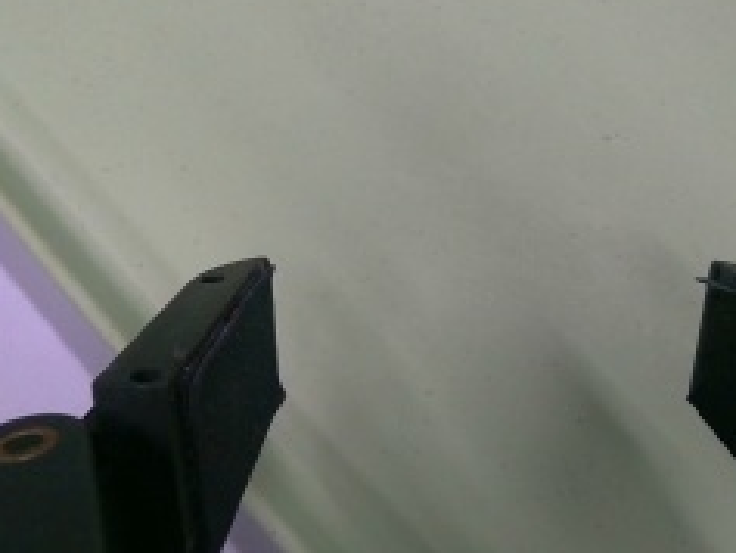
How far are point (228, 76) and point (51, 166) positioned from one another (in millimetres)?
40

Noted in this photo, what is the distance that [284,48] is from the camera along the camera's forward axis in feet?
0.490

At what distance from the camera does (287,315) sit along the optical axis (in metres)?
0.131

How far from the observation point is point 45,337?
0.134 m

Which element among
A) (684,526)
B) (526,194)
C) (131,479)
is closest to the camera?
(131,479)

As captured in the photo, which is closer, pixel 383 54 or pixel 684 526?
pixel 684 526

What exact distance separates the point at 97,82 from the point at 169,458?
0.108 metres

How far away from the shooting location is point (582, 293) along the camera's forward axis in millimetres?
128

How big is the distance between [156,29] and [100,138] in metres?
0.028

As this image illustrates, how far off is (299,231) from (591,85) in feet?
0.228

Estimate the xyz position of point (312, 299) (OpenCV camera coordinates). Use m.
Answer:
(-0.010, 0.004, 0.131)

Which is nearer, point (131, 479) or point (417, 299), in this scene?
point (131, 479)

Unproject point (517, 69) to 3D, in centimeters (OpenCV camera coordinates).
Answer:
(3.2, -4.5, 14.4)

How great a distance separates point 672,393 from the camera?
0.121 m

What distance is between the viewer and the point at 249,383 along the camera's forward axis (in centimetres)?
8.6

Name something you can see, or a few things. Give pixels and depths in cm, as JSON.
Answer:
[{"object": "tray", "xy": [517, 94], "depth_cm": 14.2}]

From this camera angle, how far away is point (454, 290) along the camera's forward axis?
0.426ft

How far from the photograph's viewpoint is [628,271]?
128 mm
